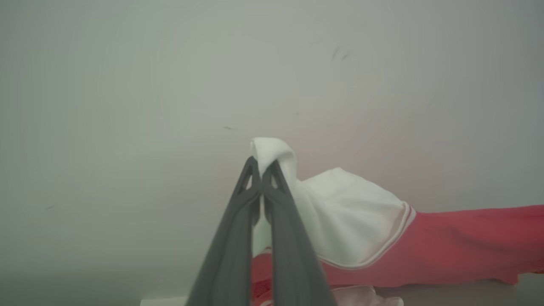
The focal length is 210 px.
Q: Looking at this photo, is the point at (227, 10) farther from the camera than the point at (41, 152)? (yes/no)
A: no
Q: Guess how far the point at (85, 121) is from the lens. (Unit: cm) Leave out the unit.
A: 22.7
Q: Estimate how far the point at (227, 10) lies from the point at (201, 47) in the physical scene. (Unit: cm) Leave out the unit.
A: 4.3
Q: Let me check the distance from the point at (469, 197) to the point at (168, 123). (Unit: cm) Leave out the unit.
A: 49.6
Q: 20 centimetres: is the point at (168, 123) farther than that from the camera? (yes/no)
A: yes
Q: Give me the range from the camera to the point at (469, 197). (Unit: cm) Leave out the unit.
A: 35.1
